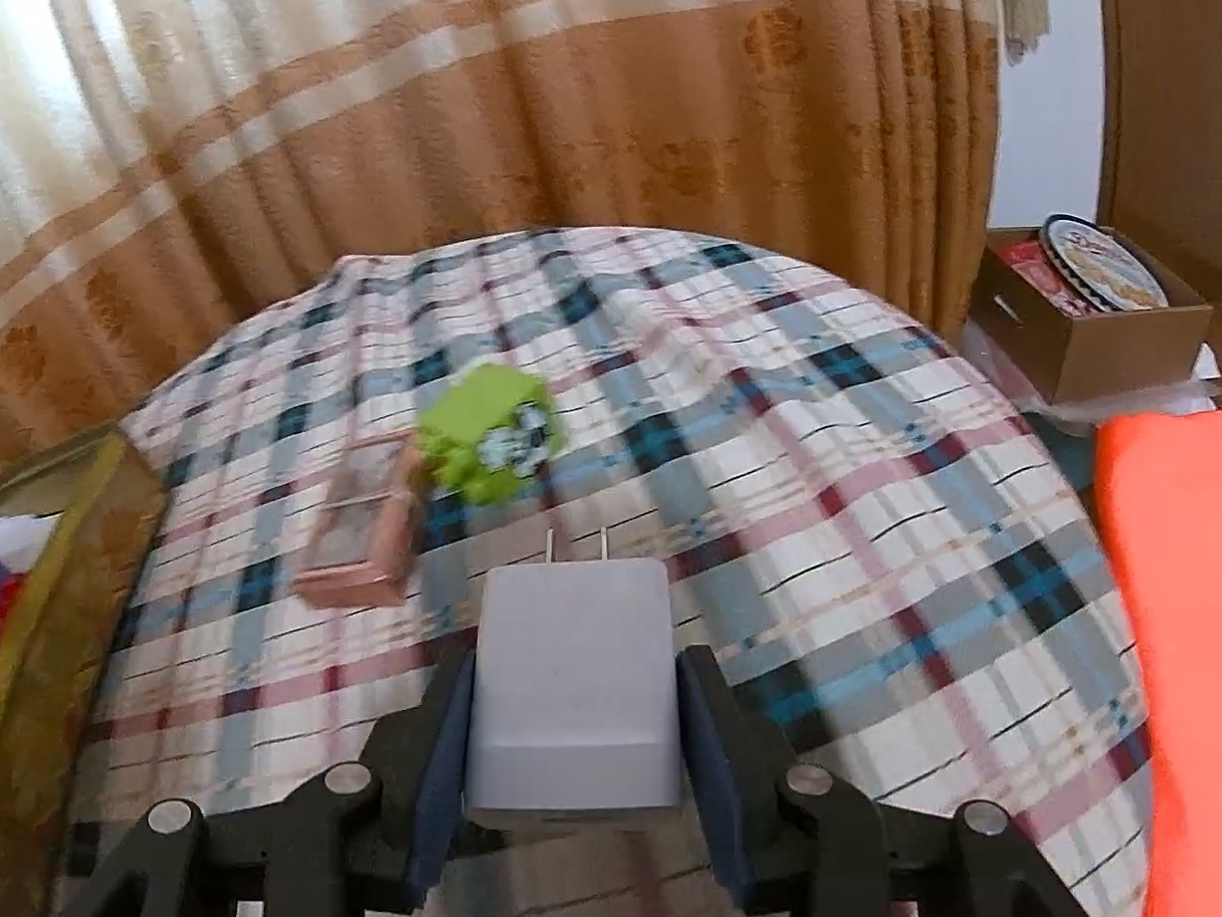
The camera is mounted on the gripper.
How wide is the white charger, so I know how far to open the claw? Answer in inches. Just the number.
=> 1.4
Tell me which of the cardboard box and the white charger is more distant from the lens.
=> cardboard box
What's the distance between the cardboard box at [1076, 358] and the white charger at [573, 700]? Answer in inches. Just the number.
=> 32.9
